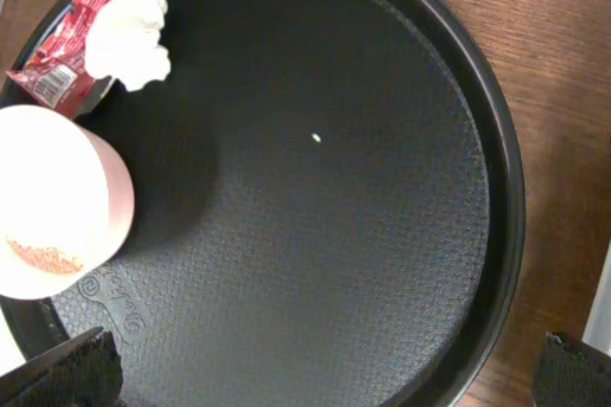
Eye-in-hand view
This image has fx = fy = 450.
What is the depth gap between the gripper fingertips and the white tissue scrap, along the approach direction only (m)? Roughly is fine. Digits only.
0.22

What is the depth gap between the gripper fingertips and the round tray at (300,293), along the approach direction only (m)? Roughly is fine. Digits only.
0.17

Across and up/down, how far is the white tissue scrap from where the TCP is pointing (m)? Roughly is fine.
left: 0.13 / up: 0.03

Give the horizontal offset in the image from the fingertips to the round tray. In m, please. Roughly is fine.
left: 0.02

